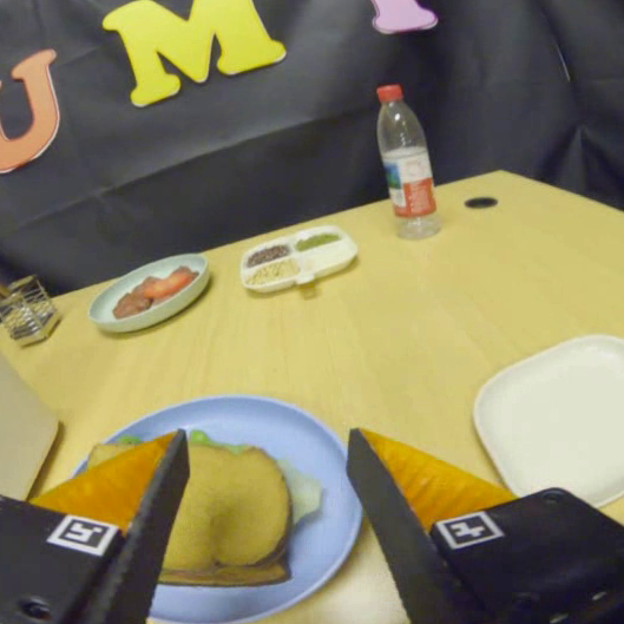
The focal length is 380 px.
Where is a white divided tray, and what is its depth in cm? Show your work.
Position in the image: (306, 265)
Opposite edges: (240, 275), (354, 242)
Size in pixels = √((354 − 240)² + (275 − 242)²) = 119 px
Actual size ≈ 17.4 cm
Distance from the camera = focal length × actual size ÷ size in pixels = 380 × 17.4 ÷ 119 = 55.6 cm
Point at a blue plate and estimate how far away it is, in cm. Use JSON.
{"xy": [248, 419], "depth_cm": 25.3}
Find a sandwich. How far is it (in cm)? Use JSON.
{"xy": [248, 496], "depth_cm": 16.2}
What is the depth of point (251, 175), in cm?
80.0
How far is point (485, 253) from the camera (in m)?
0.424
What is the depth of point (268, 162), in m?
0.790
